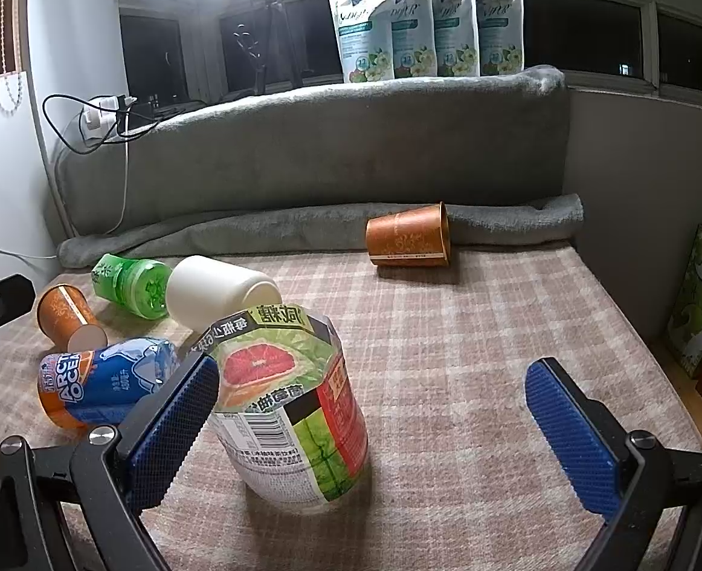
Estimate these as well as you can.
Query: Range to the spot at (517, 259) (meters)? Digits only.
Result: 0.392
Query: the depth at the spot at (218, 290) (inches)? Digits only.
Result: 11.7
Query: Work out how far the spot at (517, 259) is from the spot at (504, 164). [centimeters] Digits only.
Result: 12.5
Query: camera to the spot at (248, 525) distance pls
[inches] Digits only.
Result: 7.2
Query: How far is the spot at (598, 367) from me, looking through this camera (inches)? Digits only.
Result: 9.4
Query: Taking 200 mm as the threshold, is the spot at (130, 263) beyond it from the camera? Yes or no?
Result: Yes
